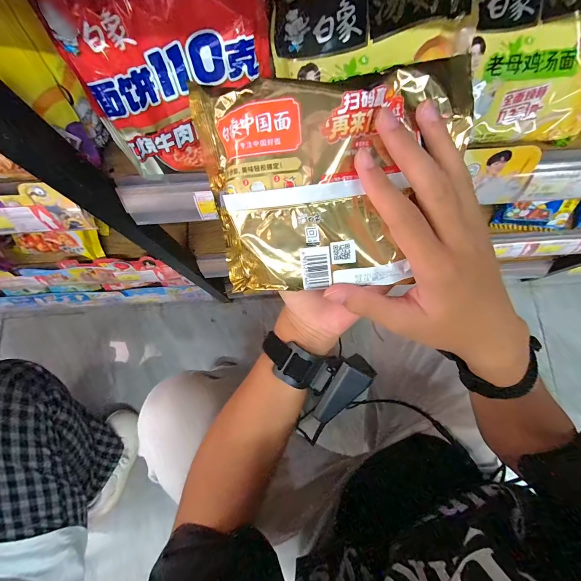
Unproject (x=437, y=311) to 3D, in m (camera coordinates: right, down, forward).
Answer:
(0.100, 0.014, 0.195)

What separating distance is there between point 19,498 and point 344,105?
0.726 meters

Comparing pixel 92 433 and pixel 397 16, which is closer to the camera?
pixel 397 16

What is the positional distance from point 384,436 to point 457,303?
35.6 centimetres

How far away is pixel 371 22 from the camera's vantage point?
0.237 meters

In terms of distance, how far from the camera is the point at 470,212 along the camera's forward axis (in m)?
0.185

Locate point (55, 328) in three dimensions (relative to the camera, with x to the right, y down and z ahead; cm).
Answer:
(-72.4, 11.7, 88.5)

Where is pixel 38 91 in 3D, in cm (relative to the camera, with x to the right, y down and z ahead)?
(-19.9, -15.7, 22.7)

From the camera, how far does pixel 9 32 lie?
0.203m

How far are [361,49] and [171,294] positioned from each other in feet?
2.160

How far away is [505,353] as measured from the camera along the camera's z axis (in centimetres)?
21.6

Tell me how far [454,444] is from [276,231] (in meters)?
0.443

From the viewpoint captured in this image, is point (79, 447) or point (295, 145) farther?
point (79, 447)

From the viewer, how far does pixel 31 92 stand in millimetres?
224

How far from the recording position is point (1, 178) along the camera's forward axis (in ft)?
0.945

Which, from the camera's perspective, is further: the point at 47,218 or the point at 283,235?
the point at 47,218

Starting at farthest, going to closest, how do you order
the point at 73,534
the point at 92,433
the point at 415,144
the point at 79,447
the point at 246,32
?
1. the point at 92,433
2. the point at 79,447
3. the point at 73,534
4. the point at 246,32
5. the point at 415,144

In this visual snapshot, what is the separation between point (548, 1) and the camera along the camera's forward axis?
0.245 meters

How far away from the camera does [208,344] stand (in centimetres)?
88.2

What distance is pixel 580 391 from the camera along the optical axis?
766 millimetres

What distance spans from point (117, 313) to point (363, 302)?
0.883m

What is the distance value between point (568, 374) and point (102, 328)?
4.436ft

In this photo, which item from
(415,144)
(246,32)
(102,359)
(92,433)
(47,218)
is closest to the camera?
(415,144)
